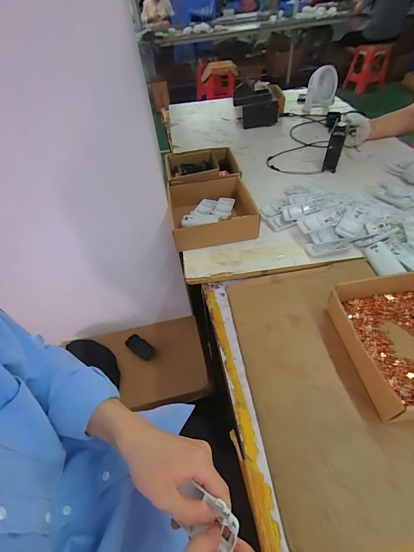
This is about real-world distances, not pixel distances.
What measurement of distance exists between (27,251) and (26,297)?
0.15 metres

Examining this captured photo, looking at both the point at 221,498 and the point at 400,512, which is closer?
the point at 221,498

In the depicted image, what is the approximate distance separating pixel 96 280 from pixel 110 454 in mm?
503

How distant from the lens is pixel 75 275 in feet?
2.54

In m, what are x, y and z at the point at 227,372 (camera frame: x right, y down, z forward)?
(0.035, 0.166, 0.468)

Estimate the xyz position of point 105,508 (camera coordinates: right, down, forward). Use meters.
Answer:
(-0.139, 0.318, 0.370)

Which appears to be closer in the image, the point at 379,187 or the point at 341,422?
the point at 341,422

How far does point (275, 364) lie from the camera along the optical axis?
18.33 inches

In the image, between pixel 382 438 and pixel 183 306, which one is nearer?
pixel 382 438

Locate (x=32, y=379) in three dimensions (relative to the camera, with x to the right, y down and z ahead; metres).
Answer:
(-0.234, 0.139, 0.363)

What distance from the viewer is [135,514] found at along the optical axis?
1.195 feet

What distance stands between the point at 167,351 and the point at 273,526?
2.002 ft

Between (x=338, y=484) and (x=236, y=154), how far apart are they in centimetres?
85.8

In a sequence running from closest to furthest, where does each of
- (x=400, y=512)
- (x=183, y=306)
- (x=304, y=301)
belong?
1. (x=400, y=512)
2. (x=304, y=301)
3. (x=183, y=306)

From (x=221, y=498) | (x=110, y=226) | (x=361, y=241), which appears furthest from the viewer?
(x=110, y=226)

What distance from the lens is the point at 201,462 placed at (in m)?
0.29

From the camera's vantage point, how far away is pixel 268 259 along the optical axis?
59.9 cm

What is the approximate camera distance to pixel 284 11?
66.31 inches

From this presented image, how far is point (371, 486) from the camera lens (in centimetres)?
34.3

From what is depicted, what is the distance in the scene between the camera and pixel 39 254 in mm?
724

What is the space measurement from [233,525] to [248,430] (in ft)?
0.48

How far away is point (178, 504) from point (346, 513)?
0.710ft

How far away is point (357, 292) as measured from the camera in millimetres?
492
